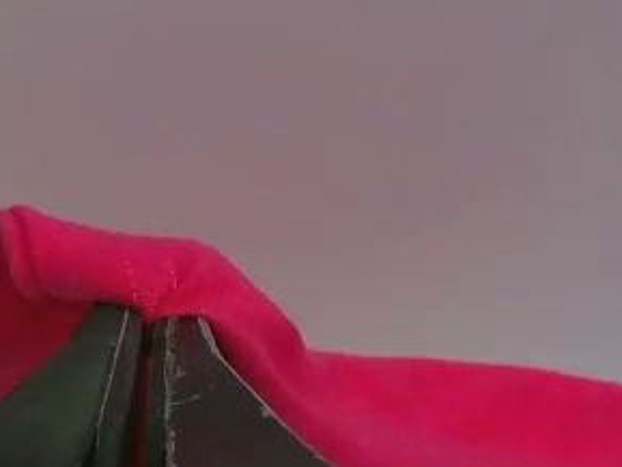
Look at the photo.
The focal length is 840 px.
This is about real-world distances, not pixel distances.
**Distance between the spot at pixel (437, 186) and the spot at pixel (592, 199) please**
About 9.2 centimetres.

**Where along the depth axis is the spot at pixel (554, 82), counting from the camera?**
About 41.4 centimetres.

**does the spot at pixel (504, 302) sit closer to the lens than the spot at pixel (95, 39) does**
No.

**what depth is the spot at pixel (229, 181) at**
About 44.2 centimetres.

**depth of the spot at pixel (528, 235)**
About 51.1 centimetres.

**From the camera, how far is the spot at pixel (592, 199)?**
About 49.1 centimetres.

